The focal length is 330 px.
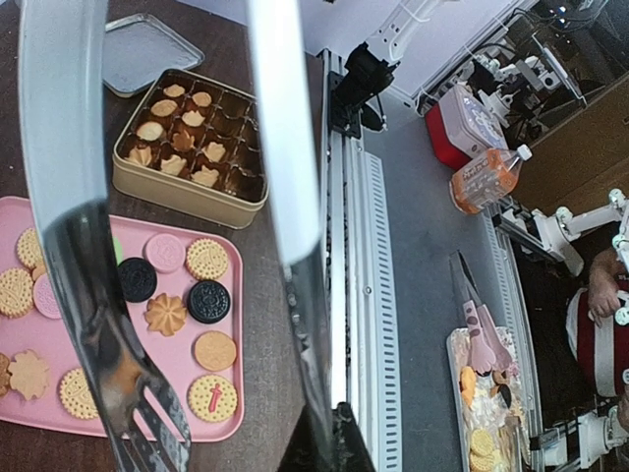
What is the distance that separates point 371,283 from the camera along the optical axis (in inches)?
18.36

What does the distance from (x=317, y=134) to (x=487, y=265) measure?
0.455 metres

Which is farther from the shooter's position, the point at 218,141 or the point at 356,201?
the point at 356,201

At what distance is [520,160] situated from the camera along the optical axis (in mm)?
585

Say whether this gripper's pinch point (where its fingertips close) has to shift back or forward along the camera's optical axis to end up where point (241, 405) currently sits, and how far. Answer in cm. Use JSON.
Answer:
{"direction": "forward", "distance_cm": 20.3}

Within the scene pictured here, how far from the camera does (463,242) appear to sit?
649 mm

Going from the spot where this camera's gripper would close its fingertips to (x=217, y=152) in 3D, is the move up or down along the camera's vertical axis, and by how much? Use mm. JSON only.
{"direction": "up", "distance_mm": 166}

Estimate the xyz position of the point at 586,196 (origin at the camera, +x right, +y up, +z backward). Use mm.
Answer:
(1991, 380, -1950)

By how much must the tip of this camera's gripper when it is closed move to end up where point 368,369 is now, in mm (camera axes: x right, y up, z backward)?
(56, -105, -310)

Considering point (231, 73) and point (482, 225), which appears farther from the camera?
point (482, 225)

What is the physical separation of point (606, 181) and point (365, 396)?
259.1cm

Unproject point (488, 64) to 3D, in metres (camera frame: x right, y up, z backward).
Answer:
(0.650, 0.714, -1.057)

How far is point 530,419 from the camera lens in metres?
0.541

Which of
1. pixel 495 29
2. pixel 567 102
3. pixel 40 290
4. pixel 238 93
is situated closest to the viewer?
pixel 40 290

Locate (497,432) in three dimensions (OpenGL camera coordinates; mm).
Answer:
(291, -309, -441)

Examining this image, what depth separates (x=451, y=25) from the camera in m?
0.633

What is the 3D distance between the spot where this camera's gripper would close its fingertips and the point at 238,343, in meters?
0.253

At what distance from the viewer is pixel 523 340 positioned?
634 mm

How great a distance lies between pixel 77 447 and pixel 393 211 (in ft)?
1.814

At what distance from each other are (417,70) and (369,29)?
0.555 feet

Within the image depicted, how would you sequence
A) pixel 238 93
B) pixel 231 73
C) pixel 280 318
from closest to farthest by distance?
1. pixel 280 318
2. pixel 238 93
3. pixel 231 73

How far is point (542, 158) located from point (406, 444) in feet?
9.518

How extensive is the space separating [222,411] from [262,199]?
230mm

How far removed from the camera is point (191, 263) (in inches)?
13.10

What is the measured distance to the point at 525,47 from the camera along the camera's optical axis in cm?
61.2

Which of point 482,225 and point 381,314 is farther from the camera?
point 482,225

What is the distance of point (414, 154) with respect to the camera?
69.3 centimetres
